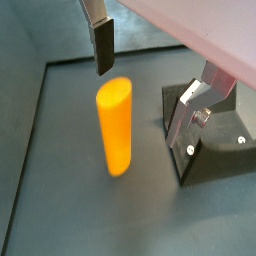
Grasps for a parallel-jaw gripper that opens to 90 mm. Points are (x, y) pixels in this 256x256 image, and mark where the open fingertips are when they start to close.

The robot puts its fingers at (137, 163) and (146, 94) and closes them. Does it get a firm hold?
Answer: No

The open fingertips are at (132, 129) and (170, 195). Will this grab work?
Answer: No

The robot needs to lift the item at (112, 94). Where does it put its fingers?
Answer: [[98, 149], [132, 97]]

